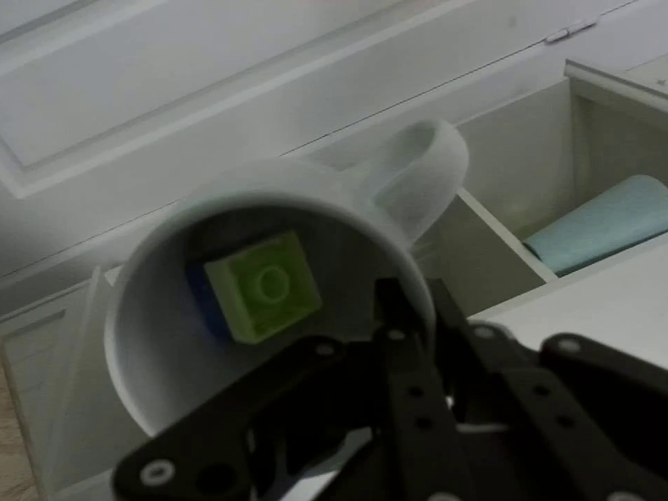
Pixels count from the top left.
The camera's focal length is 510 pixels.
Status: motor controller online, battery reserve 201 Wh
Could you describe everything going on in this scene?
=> A black gripper is at the rim of a white mug that has a green toy block and a darker blue piece inside it. Behind the mug are white compartments, one of which holds a light blue cup-like object lying on its side. A white panelled surface runs along the top of the view.
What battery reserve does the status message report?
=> The battery reserve is 201 Wh.
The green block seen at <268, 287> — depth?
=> 20.0 cm
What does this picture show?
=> It shows a black gripper holding a white mug with toy blocks inside, above a white compartmented drawer or box.
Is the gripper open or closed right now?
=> Closed on the mug's rim.
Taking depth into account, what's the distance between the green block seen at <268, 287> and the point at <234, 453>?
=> 11.4 cm
